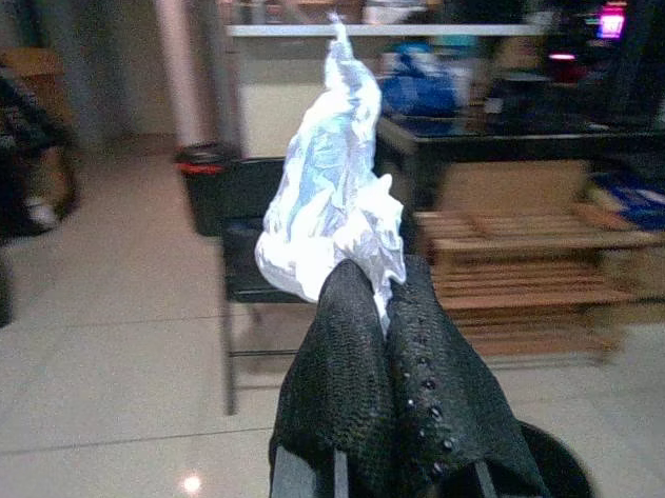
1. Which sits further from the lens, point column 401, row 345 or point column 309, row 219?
point column 309, row 219
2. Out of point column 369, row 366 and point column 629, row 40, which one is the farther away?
point column 629, row 40
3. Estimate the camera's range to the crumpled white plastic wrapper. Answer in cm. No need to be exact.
13 centimeters
